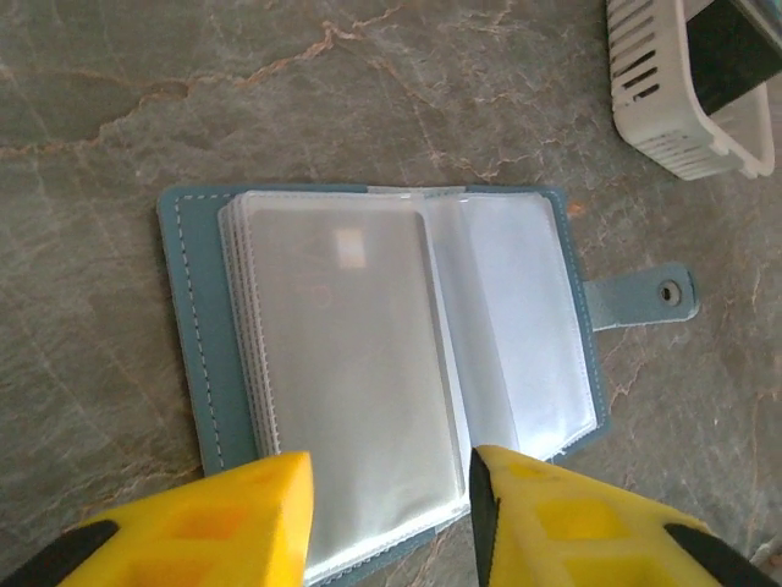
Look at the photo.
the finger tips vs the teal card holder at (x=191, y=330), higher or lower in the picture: lower
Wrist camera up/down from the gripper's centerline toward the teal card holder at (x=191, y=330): up
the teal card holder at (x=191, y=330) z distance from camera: 0.11 m
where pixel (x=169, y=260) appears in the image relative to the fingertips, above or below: above
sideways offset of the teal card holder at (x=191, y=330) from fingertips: left: 0.05 m
